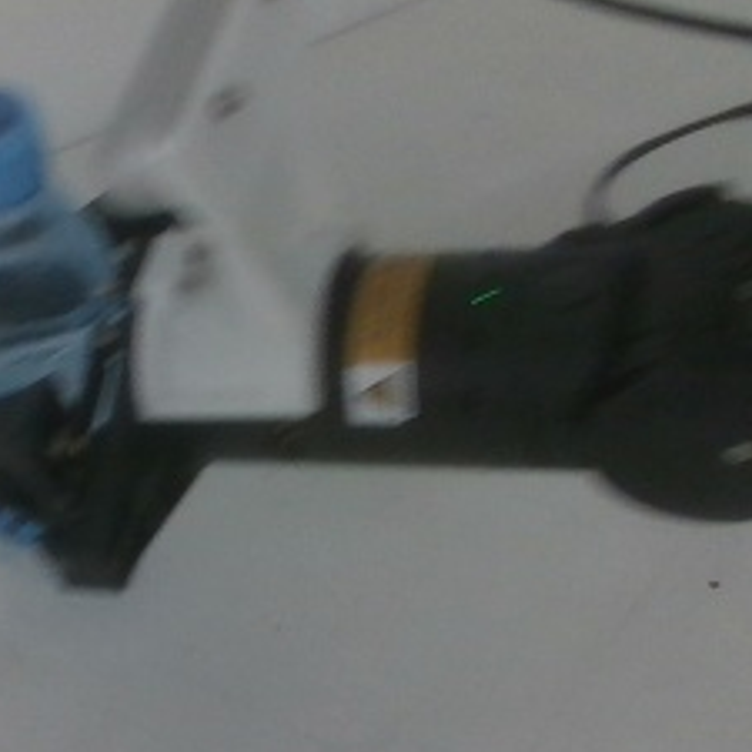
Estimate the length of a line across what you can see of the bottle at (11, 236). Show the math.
Physical size ~ 7.9 cm
Edge pixels: (11, 91), (11, 392)
Apparent size = 392 - 91 = 301 px
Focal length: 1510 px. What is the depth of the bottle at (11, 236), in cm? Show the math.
Distance from the camera = focal length * physical size / apparent size = 1510 * 7.9 / 301 = 39.6 cm
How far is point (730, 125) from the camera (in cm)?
68.9
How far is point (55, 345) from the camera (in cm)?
40.3
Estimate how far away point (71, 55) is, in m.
0.656
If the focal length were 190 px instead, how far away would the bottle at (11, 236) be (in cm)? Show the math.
Distance from the camera = focal length * physical size / apparent size = 190 * 7.9 / 301 = 5.0 cm
